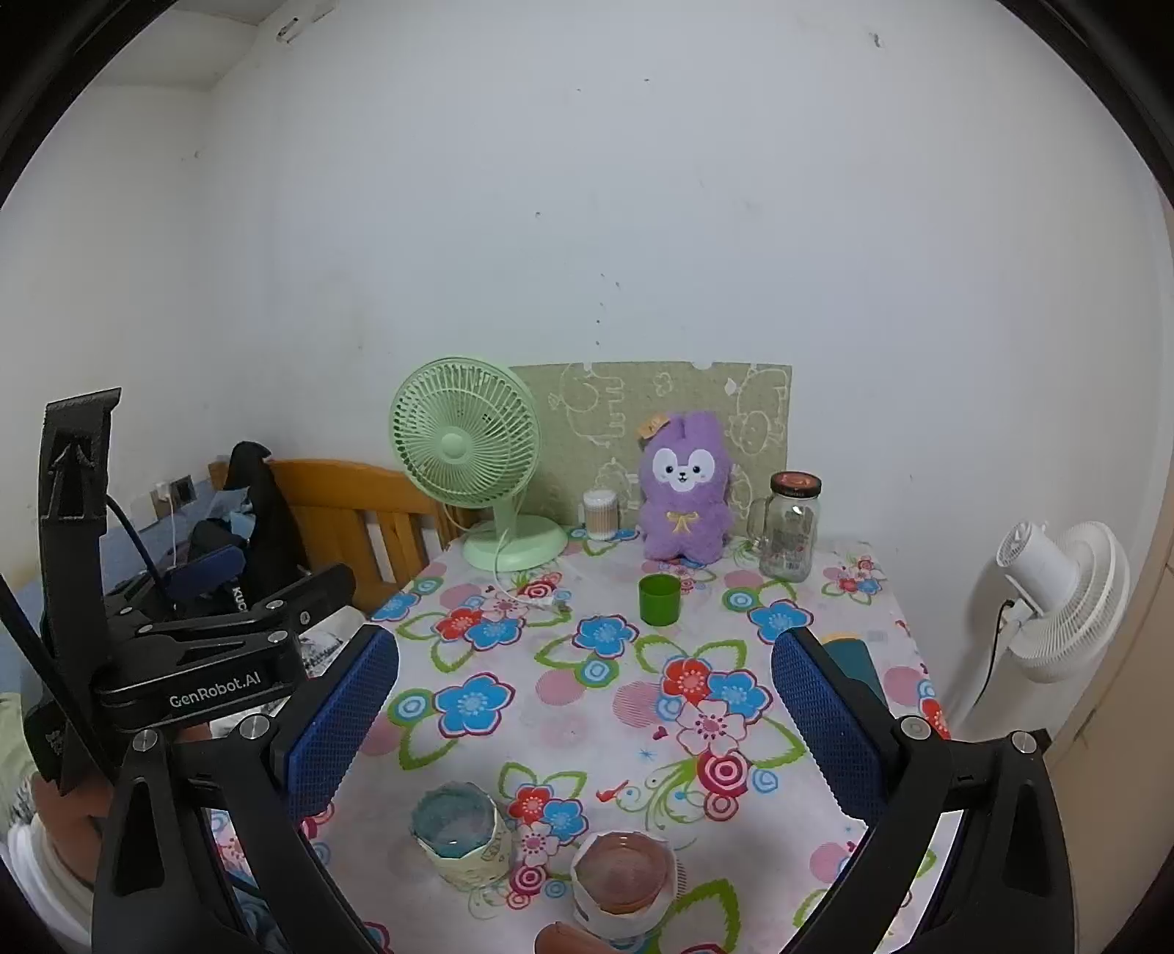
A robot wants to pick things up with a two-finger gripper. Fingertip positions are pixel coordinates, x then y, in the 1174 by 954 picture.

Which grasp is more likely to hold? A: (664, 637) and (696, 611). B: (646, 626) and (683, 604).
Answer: B

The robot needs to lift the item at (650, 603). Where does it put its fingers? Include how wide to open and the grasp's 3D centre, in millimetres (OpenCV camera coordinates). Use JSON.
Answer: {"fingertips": [[628, 617], [692, 614]], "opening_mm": 78, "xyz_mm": [93, 138, 527]}

